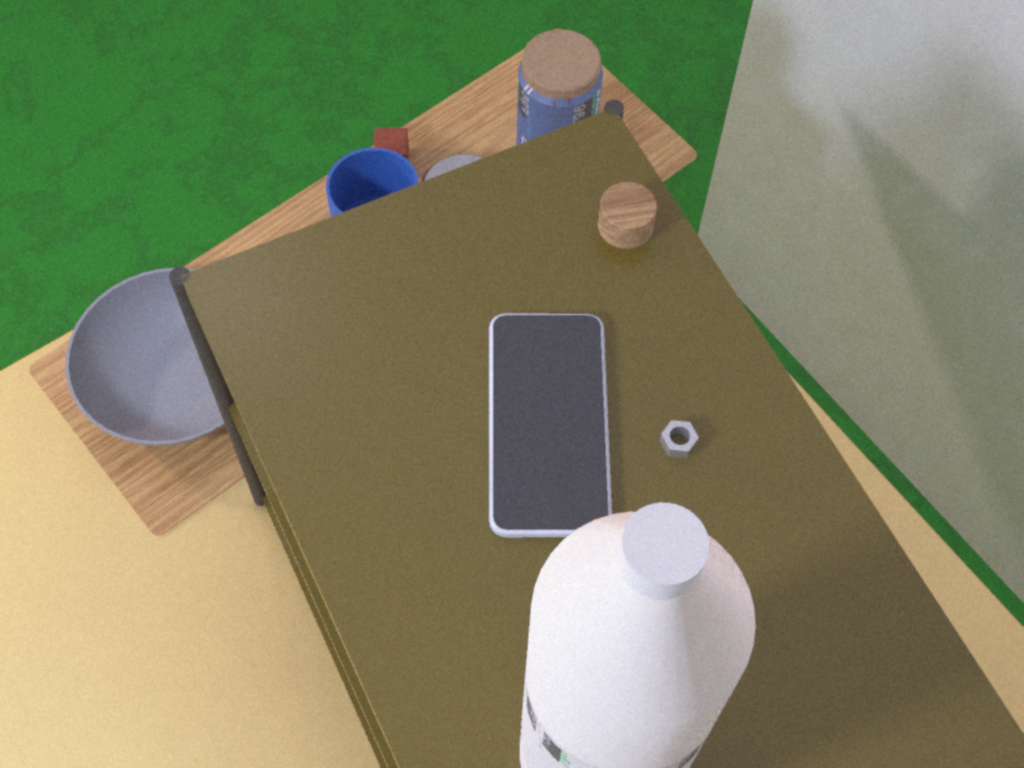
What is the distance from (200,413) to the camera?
4.082 feet

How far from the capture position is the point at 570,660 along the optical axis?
1.734ft

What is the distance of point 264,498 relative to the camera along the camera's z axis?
119.8 centimetres

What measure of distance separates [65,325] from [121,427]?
886 millimetres

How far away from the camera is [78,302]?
2058mm

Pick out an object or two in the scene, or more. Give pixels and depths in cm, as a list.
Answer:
- bowl [140, 366]: 126.6 cm
- phone [548, 424]: 83.8 cm

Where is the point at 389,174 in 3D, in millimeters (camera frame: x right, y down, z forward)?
(-115, -197, 1323)

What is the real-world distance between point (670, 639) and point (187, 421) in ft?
2.67

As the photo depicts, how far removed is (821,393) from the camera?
2006 mm

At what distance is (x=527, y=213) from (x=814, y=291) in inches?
41.12

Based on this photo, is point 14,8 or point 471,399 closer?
point 471,399

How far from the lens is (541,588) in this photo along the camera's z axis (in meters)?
0.55

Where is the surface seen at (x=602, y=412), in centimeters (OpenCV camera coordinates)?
(5.4, 1.7, 84.2)

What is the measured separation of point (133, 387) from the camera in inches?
49.44

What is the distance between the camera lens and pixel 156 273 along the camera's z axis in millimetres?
1262

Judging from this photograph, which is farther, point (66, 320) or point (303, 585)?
point (66, 320)

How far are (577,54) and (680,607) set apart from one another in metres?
0.85
